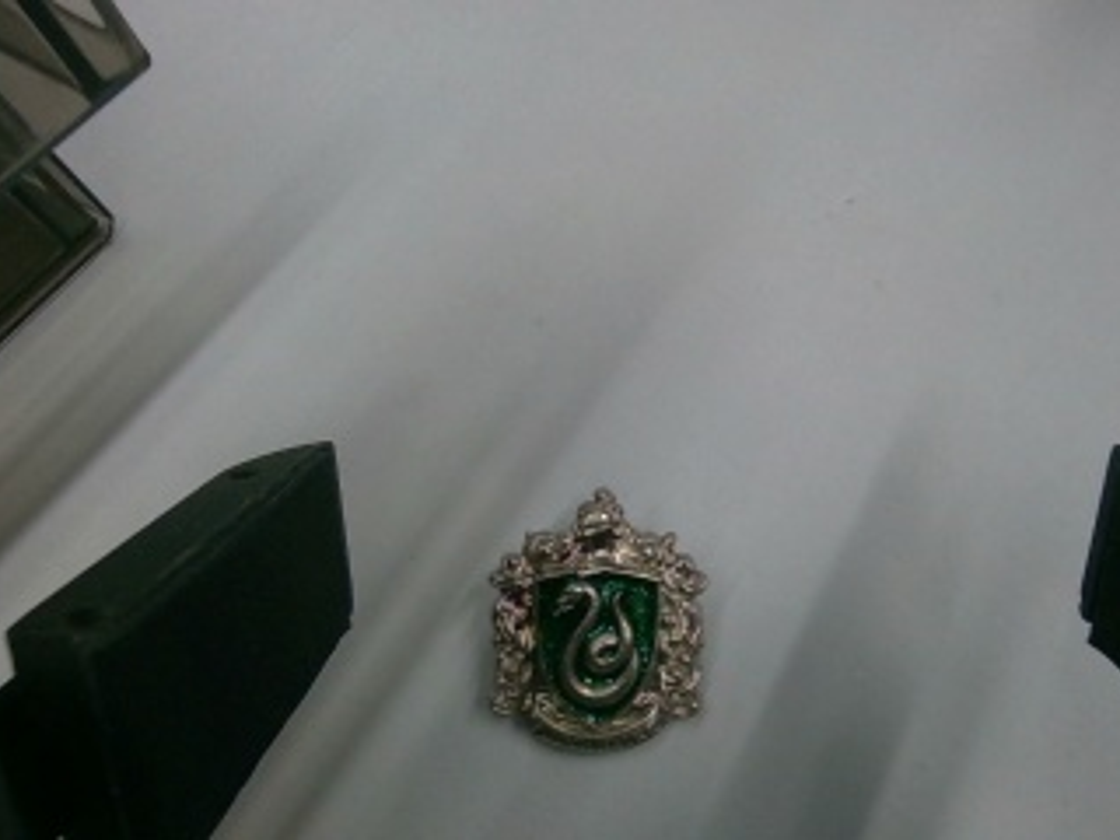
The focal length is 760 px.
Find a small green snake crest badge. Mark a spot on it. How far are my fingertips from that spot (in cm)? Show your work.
Where the fingertips would meet: at (712, 471), depth ≈ 11.4 cm
Small green snake crest badge: at (600, 635), depth ≈ 11.8 cm
Ahead = object depth - fingertip depth = 11.8 - 11.4 = 0.4 cm
Right of the fingertips ≈ -1.7 cm
Down from the fingertips ≈ 2.6 cm
Distance = √(ahead² + right² + down²) = √(0.4² + (-1.7)² + 2.6²) = 3.1 cm
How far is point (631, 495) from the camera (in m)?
0.139
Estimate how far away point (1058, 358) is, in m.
0.154
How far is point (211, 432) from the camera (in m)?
0.141
